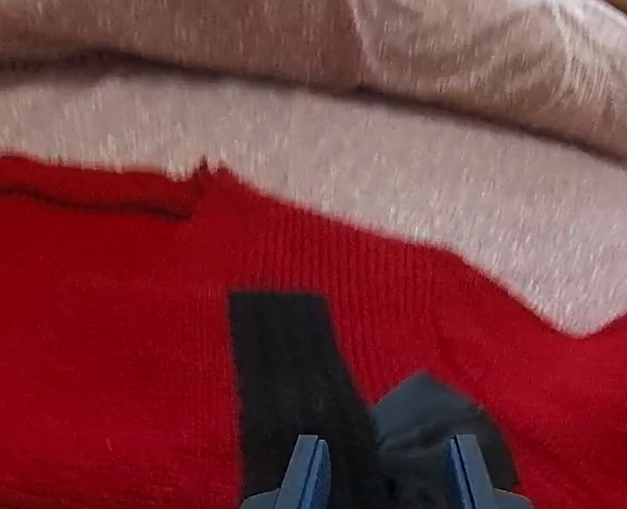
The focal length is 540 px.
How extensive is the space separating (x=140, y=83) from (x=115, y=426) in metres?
0.302

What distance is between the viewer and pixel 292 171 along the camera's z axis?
321 mm

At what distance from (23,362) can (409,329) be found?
0.489ft

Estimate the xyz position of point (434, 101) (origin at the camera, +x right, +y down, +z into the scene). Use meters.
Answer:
(0.110, -0.146, 0.479)

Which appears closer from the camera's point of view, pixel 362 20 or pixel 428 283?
pixel 428 283

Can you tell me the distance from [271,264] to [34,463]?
0.137 meters

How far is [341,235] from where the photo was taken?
0.263 metres

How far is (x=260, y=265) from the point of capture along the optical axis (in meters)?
0.230

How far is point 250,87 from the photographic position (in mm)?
412

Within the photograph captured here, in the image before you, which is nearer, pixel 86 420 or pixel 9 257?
pixel 86 420

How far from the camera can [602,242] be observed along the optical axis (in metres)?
0.370

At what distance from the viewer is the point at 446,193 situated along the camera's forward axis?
0.354 metres

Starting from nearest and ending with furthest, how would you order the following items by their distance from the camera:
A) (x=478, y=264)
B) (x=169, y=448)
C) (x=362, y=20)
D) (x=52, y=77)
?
(x=169, y=448) → (x=478, y=264) → (x=52, y=77) → (x=362, y=20)

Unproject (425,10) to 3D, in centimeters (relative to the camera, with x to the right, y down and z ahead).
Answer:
(9.1, -21.8, 42.9)

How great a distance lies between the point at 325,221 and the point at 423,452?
142 millimetres

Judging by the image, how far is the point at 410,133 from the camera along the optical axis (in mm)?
425

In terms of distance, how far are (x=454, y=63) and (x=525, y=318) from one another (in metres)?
0.293

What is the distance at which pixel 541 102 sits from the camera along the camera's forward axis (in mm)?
503

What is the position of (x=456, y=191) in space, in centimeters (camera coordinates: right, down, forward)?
(9.8, -4.5, 36.1)

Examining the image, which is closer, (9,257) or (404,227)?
(9,257)

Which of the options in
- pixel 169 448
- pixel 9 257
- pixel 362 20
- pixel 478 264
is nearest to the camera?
pixel 169 448

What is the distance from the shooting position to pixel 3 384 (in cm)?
13.9

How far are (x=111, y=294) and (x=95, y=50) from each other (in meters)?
0.272
